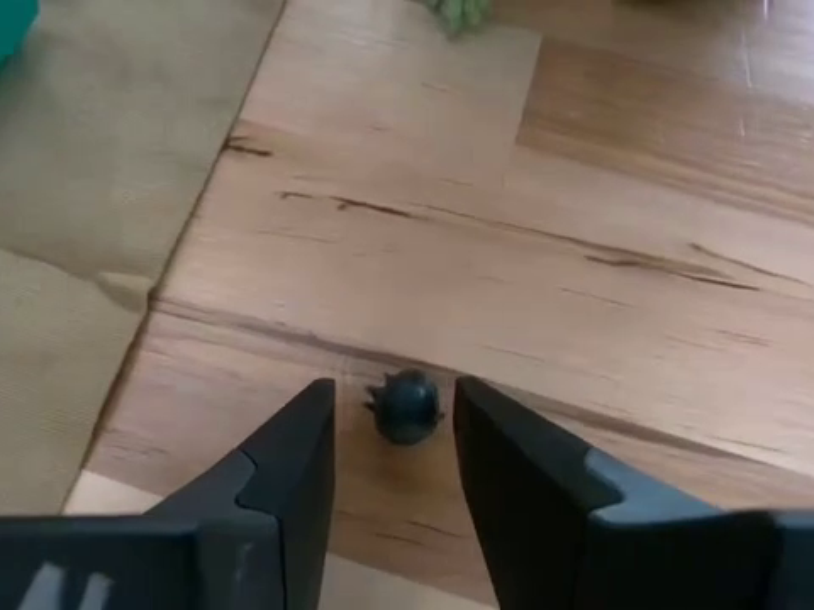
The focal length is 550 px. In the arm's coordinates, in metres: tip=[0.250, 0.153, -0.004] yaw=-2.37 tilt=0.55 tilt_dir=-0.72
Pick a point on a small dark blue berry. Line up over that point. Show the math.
Small dark blue berry: at (404, 405)
Going straight down, the gripper lands at: (402, 399)
Gap right in the image ≈ 0.000 m
Gap up in the image ≈ -0.001 m
Image right, in the arm's axes = (cos(yaw), sin(yaw)) = (cos(-2.37), sin(-2.37)) = (-0.717, -0.697)
Image up, in the arm's axes = (-sin(yaw), cos(yaw)) = (0.697, -0.717)
Move = gap right · image right + gap up · image up = 0.000 · (-0.717, -0.697) + (-0.001) · (0.697, -0.717) = (-0.001, 0.001) m
Goal = tip + move = (0.250, 0.153) + (-0.001, 0.001) = (0.249, 0.154) m
Length of the move = √((-0.001)² + 0.001²) = 0.001 m
Lined up to begin with (within 0.02 m)? 0.001 < 0.02, so yes
